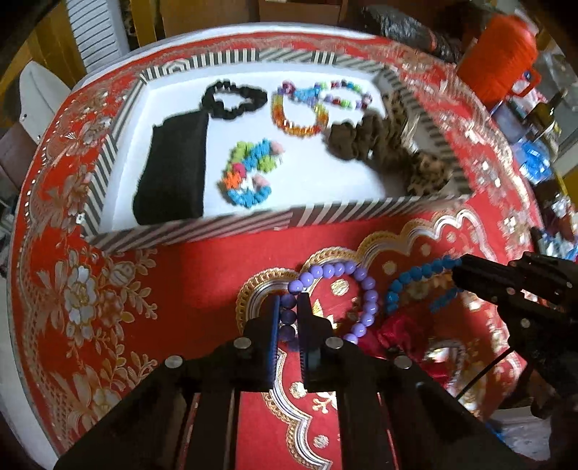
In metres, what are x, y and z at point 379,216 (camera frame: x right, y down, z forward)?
(0.071, -0.021, 0.166)

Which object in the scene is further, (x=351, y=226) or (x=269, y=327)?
(x=351, y=226)

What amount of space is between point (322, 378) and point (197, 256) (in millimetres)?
116

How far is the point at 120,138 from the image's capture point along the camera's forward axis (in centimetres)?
14.7

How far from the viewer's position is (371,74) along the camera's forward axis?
9.43 inches

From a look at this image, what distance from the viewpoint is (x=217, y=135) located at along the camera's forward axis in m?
0.179

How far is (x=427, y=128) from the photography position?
0.198 metres

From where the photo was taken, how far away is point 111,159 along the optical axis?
0.137m

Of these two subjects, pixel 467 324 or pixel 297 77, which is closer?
pixel 467 324

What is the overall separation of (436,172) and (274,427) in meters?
0.224

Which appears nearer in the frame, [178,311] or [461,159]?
[178,311]

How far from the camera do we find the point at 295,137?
0.189m

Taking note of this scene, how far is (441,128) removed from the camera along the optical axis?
24.8 cm

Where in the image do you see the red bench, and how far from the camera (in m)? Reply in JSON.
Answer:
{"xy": [217, 274], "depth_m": 0.144}

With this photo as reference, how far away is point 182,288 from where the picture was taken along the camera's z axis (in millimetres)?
137

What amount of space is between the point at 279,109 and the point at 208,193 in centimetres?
11.6

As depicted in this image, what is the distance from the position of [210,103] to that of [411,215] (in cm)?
22.4

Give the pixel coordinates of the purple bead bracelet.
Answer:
(365, 289)

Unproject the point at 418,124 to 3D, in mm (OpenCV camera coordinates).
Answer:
(156, -143, 207)
